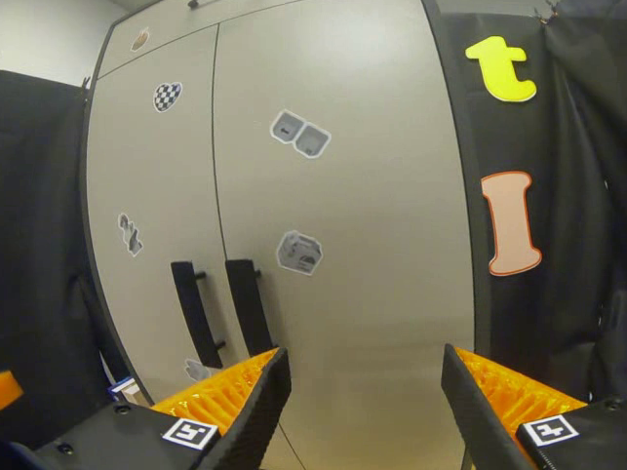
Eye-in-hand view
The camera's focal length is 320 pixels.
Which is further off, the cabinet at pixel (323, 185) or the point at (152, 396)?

The point at (152, 396)

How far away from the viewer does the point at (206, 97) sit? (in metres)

0.312 metres

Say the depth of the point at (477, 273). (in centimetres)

25.2 centimetres

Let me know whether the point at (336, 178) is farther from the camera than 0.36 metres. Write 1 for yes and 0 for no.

0

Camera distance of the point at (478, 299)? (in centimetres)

25.4 centimetres

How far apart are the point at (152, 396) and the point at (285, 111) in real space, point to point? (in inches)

21.4 inches

